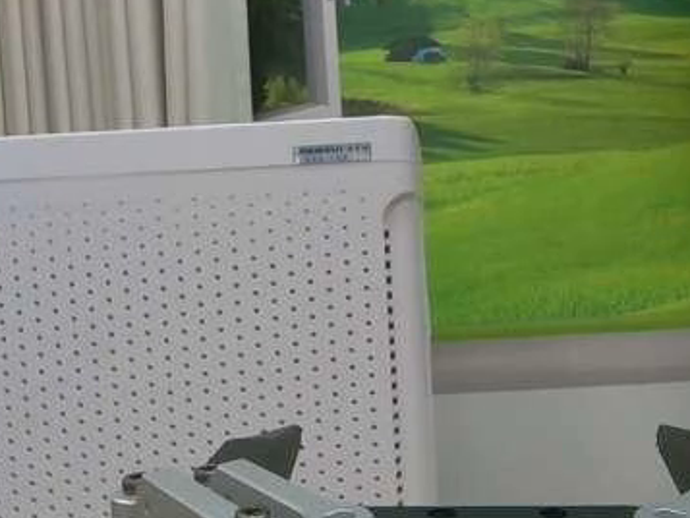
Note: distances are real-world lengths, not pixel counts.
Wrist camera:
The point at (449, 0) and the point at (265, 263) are 67.6 centimeters apart.
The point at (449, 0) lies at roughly 119.2 centimeters from the camera.
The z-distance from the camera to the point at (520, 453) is 120.5 centimeters.
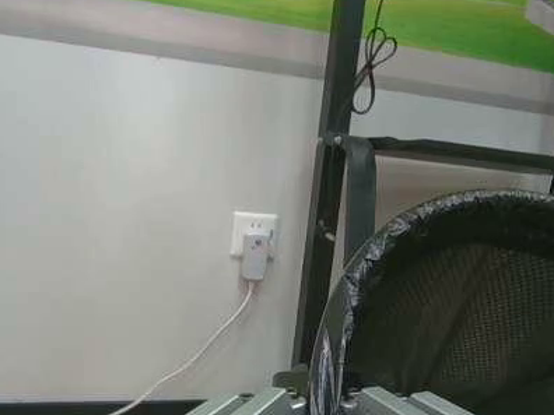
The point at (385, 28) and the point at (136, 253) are 62.8 centimeters apart.
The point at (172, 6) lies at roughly 96.7 centimeters from the camera.
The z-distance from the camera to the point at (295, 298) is 108.1 centimeters.
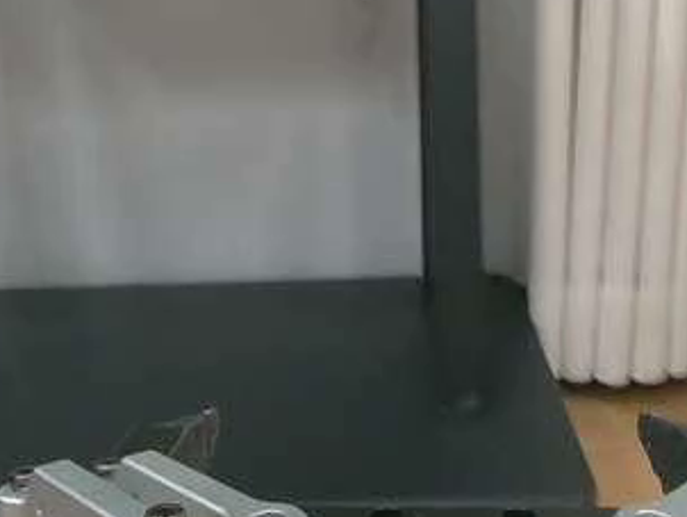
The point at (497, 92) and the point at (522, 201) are 12.4 centimeters apart.
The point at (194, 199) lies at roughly 102.4 centimeters from the camera.
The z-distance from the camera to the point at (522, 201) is 96.7 centimeters.
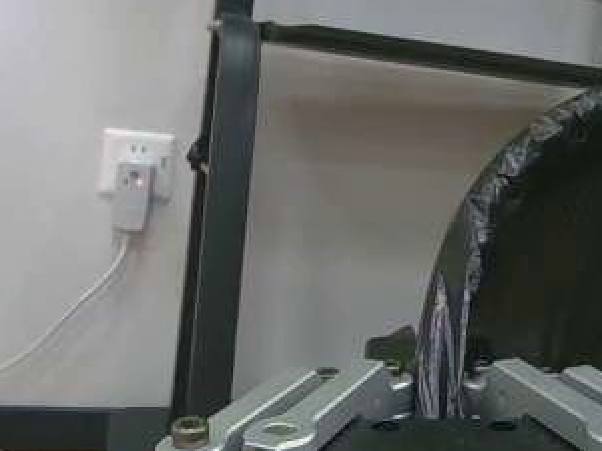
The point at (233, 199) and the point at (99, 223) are 33.3 centimeters apart.
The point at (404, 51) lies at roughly 74.2 centimeters from the camera.
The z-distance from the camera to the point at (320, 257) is 110.5 centimeters.
